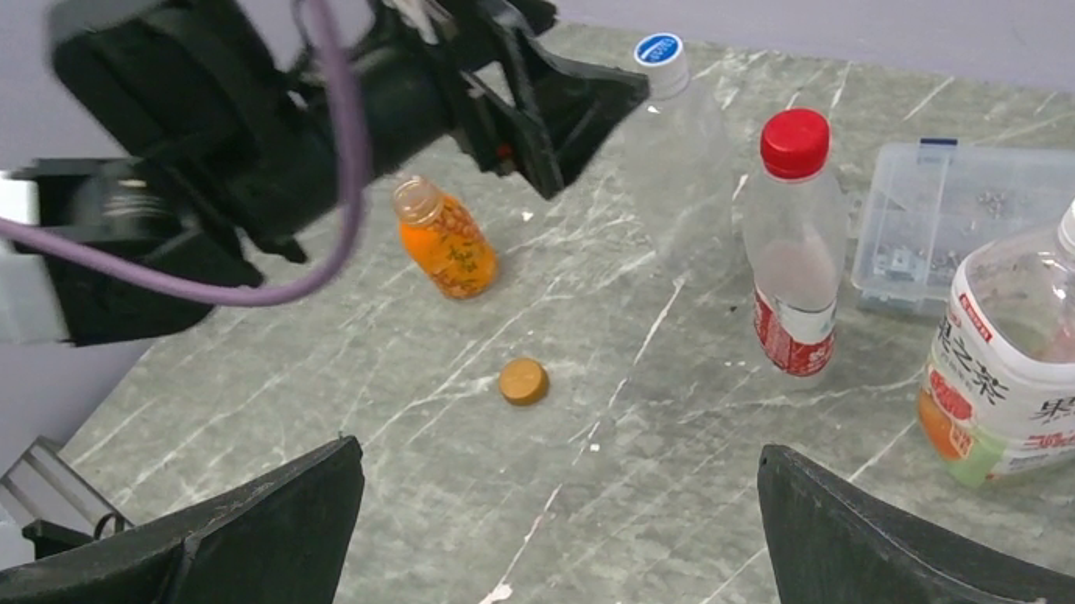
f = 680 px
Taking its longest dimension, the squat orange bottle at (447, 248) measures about 12.0cm.
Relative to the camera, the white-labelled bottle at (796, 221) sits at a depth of 35.1cm.
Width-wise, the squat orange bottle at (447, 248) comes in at 6.0cm.
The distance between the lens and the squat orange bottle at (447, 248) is 57.6cm.
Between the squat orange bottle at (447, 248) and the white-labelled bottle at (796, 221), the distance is 32.0cm.
